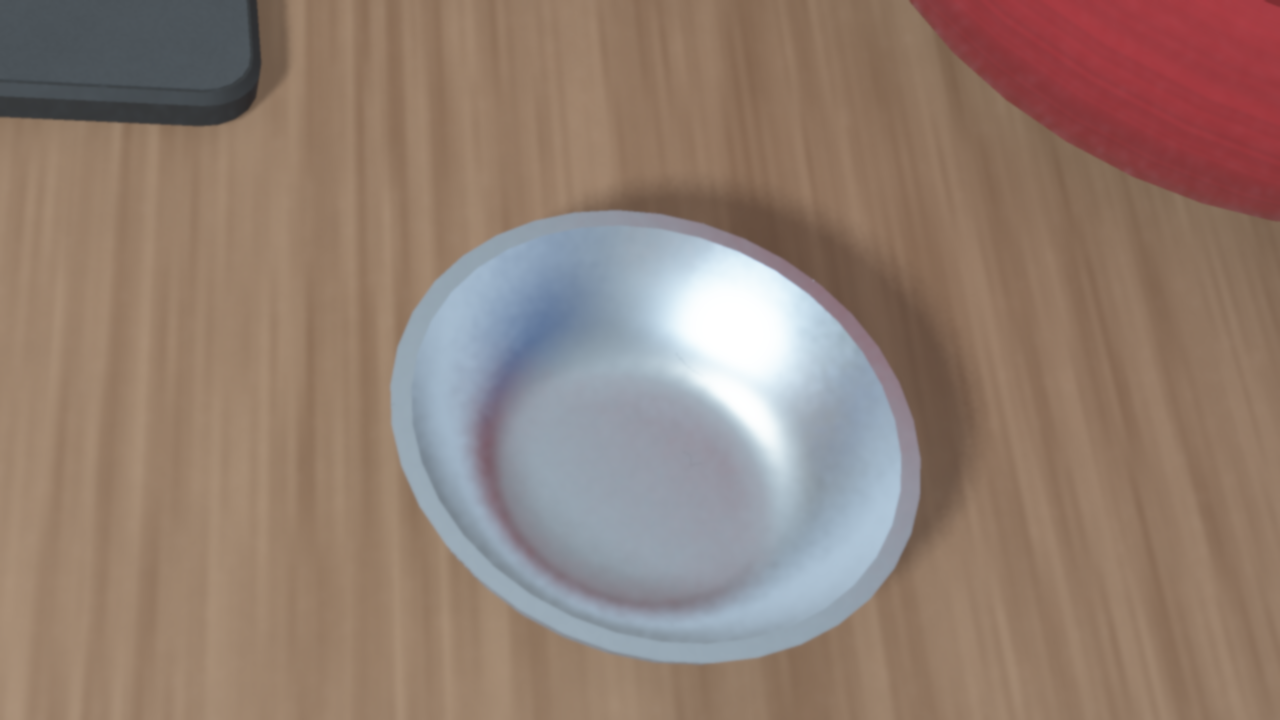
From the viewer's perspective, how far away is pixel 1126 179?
1.428ft

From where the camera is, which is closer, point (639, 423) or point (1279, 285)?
point (639, 423)

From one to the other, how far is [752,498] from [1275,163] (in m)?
0.094

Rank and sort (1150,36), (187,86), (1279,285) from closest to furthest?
(1150,36) < (187,86) < (1279,285)

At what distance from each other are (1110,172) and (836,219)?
2.23 inches

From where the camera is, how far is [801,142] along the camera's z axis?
42.2 cm

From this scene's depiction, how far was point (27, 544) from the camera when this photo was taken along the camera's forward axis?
1.116ft

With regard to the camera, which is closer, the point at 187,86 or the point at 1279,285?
the point at 187,86

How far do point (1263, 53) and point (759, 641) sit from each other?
0.363 feet

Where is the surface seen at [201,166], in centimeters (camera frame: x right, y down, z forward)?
(-7.0, -3.1, 38.7)

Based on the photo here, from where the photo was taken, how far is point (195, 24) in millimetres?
394

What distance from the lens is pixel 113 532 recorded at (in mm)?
344

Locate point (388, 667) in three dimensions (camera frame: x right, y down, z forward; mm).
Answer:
(-35, 43, 342)

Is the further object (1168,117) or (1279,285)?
(1279,285)

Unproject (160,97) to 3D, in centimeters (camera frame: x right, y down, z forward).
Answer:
(-7.6, -4.2, 38.4)

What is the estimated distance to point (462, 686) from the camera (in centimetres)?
34.3

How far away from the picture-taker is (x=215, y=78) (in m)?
0.388

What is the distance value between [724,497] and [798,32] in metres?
0.107

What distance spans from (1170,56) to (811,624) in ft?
0.324

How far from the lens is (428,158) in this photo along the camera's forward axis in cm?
39.9

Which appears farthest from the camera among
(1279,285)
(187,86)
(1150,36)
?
(1279,285)

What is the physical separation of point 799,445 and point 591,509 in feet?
0.116

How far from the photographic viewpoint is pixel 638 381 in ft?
1.238
